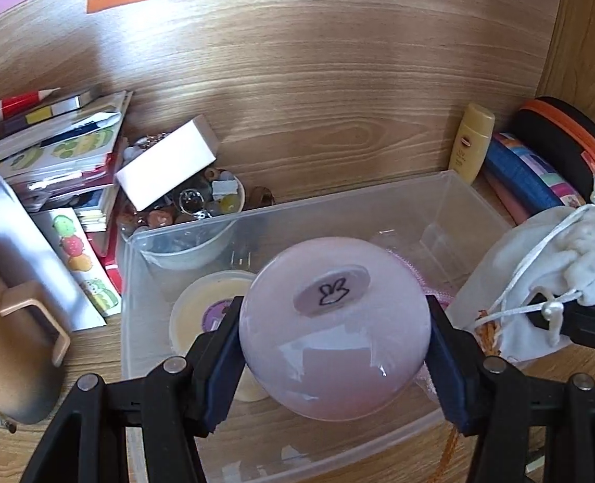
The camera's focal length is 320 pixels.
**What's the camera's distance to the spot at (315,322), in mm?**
82

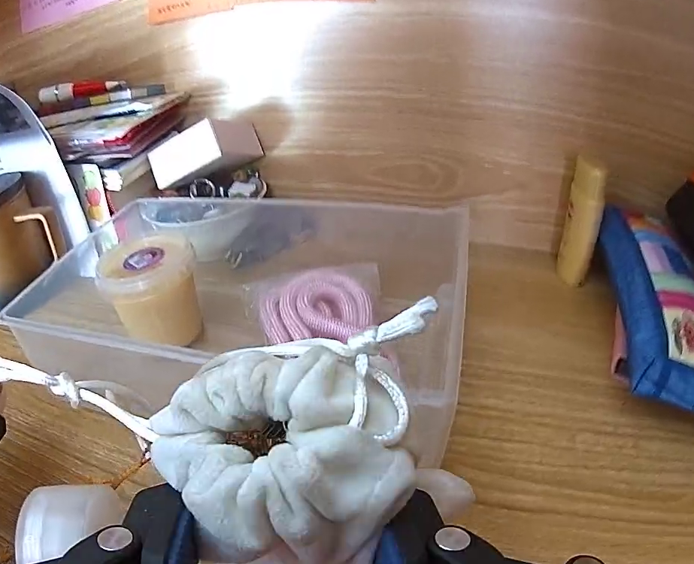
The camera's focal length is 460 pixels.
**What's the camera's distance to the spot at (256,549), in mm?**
73

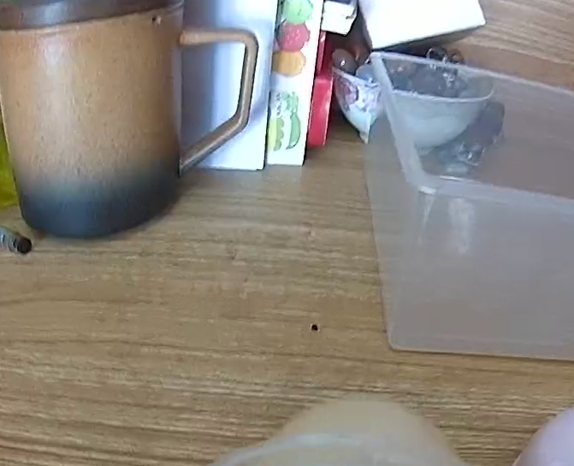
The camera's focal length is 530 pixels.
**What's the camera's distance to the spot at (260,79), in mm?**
278

